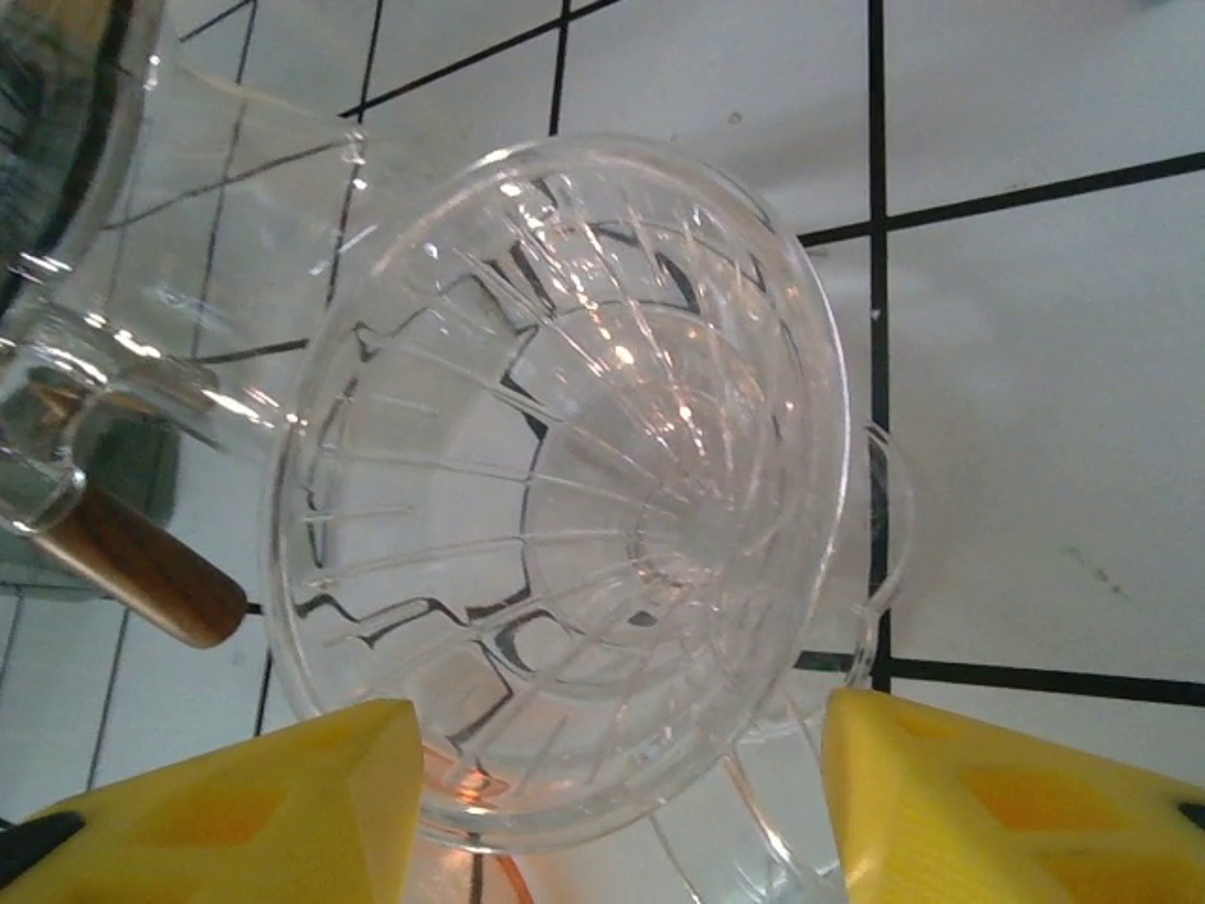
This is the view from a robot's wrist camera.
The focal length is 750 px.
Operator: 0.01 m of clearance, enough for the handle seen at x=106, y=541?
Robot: no
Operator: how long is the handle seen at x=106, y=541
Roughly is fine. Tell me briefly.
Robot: That's around 0.06 m.
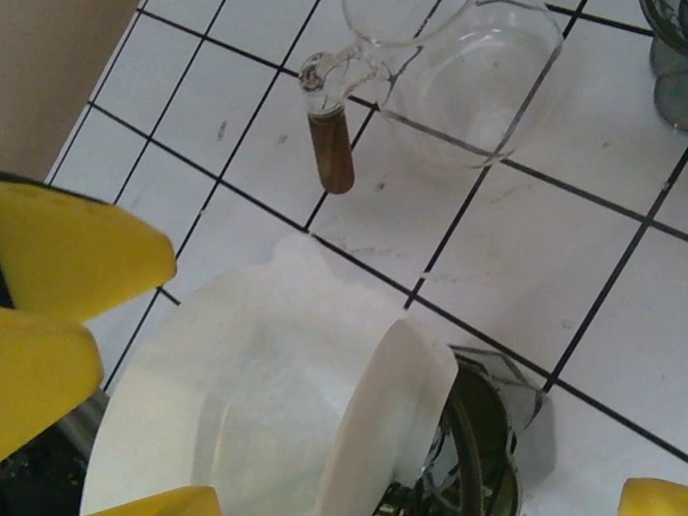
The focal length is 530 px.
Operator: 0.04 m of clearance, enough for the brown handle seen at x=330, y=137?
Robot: yes
